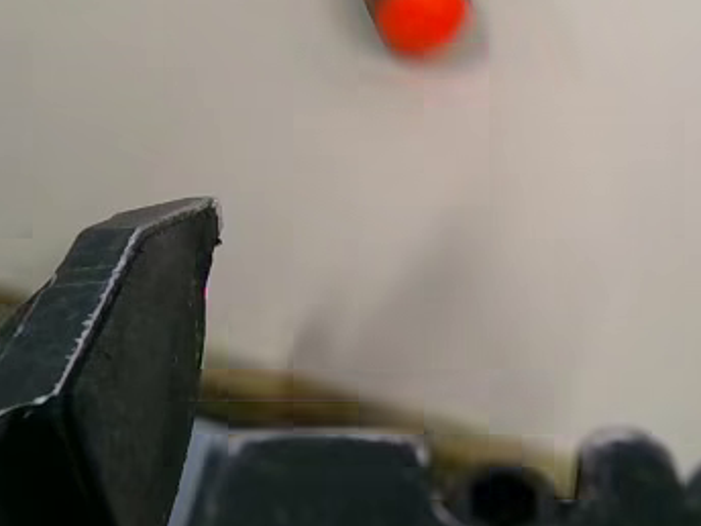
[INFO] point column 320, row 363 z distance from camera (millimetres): 144
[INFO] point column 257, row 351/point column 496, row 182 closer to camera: point column 257, row 351
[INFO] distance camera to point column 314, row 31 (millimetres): 198
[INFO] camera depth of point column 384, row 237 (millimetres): 162
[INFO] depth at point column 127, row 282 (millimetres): 73
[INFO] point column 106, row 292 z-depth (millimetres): 71
